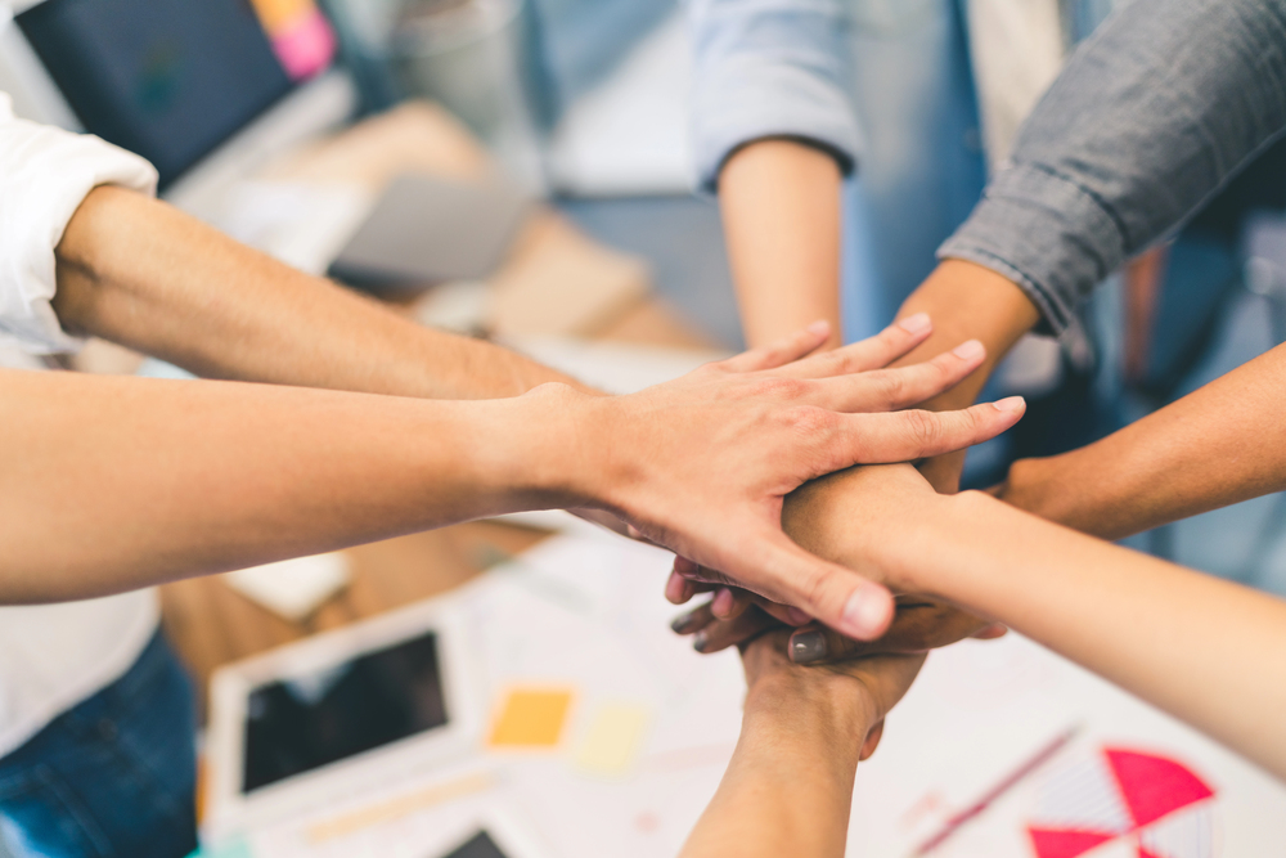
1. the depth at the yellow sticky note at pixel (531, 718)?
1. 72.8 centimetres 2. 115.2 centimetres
1
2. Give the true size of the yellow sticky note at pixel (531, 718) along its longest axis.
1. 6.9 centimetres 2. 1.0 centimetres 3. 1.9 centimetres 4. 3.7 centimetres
1
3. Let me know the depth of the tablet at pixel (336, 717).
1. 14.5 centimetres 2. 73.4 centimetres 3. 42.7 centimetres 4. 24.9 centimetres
2
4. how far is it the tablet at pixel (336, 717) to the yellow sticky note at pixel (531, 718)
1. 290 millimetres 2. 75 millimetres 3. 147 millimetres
3
